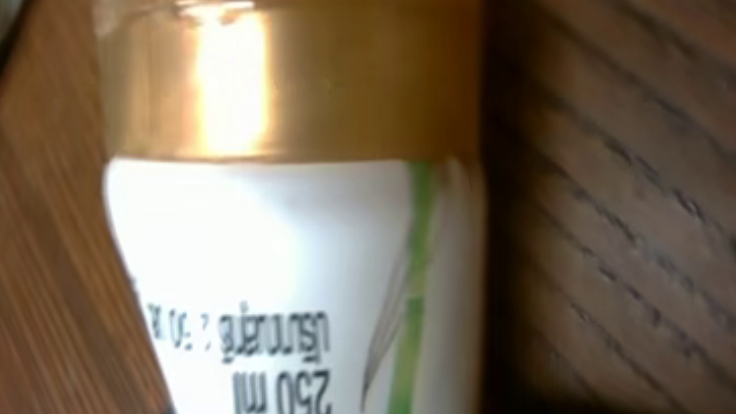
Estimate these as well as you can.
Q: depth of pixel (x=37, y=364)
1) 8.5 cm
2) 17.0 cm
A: 2
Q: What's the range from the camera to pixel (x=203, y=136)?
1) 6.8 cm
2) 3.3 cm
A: 1
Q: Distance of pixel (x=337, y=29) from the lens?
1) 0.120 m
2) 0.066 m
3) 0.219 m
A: 2
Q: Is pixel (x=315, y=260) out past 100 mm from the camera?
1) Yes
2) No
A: 2
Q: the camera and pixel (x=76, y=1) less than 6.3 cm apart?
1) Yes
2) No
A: 2
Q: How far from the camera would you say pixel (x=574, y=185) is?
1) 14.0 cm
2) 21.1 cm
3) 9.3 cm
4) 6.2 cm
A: 3
